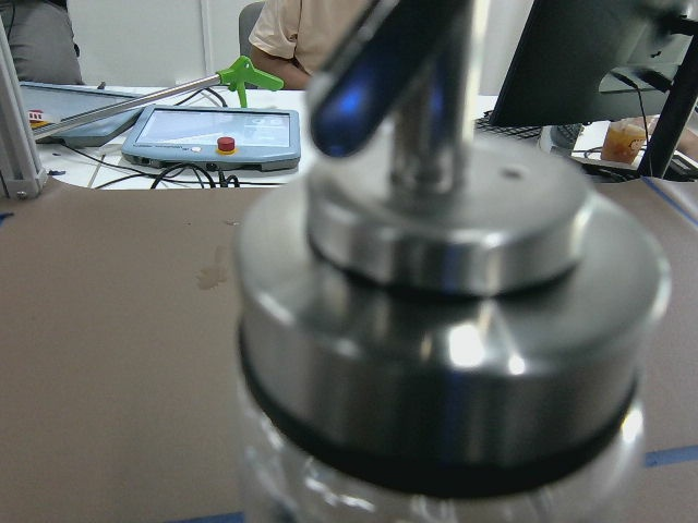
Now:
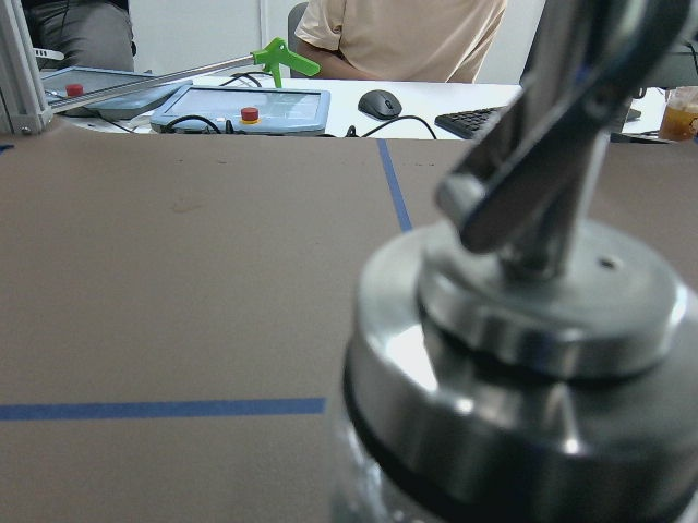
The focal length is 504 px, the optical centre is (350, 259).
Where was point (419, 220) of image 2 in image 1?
hidden
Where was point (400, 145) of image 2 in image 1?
hidden
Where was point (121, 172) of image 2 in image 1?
[134, 241]
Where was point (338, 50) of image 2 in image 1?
[294, 58]
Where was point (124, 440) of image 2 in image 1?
out of view
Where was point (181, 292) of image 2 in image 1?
[235, 384]
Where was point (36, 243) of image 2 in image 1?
[77, 336]
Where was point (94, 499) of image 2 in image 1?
out of view
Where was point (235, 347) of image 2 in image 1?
hidden
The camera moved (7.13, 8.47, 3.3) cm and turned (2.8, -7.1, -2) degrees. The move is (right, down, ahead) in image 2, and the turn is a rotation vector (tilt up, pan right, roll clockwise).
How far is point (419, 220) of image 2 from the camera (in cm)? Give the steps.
Same point in image 1: hidden, so can't triangulate
Depth ~ 43.6 cm
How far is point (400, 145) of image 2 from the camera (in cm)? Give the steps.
Same point in image 1: hidden, so can't triangulate
Depth ~ 58.8 cm
